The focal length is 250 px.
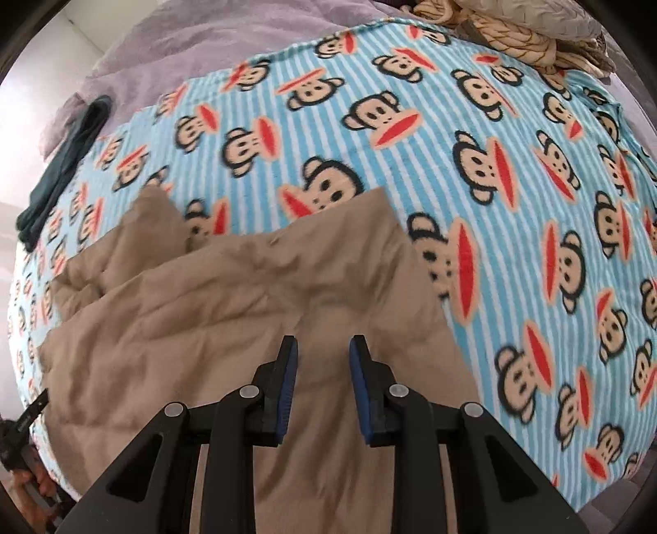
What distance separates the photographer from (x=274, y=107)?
25.8 cm

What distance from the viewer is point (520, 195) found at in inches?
7.36

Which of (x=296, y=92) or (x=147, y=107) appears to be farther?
(x=147, y=107)

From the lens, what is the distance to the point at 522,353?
0.557ft

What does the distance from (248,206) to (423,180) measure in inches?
6.79

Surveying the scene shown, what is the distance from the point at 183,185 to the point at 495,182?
0.348 metres

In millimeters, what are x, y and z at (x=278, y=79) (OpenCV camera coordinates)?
(-61, -283, 268)

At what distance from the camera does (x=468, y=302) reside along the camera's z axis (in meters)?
0.187

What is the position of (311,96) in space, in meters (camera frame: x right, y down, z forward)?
(-0.013, -0.227, 0.253)

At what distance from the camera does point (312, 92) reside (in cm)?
25.4

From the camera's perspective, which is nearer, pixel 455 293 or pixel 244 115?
pixel 455 293

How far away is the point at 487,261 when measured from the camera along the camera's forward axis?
0.619 ft

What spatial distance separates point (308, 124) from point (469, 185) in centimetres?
18.3

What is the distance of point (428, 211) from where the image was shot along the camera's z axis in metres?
0.205

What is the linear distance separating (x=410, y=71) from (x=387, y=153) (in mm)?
153

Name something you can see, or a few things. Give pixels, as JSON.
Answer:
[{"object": "tan quilted garment", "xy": [230, 312]}]

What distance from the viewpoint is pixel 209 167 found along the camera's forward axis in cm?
25.7

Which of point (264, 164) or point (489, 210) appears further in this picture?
point (264, 164)
